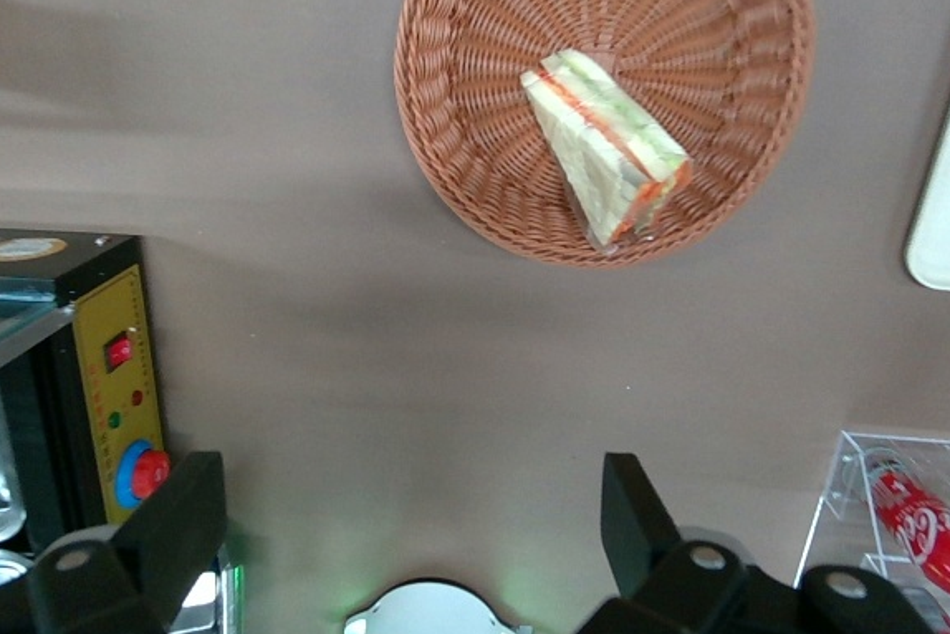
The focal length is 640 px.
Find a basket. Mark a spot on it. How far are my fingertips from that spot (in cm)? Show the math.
Where the fingertips would meet: at (418, 462), depth ≈ 16.3 cm
Basket: at (479, 0), depth ≈ 48.7 cm
Forward = object depth - fingertip depth = 48.7 - 16.3 = 32.4 cm
Right of the fingertips ≈ 2.2 cm
Down from the fingertips ≈ -24.7 cm
Total distance = √(forward² + right² + down²) = √(32.4² + 2.2² + (-24.7)²) = 40.8 cm
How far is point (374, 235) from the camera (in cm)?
55.4
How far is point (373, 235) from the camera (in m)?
0.555
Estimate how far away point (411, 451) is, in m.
0.620
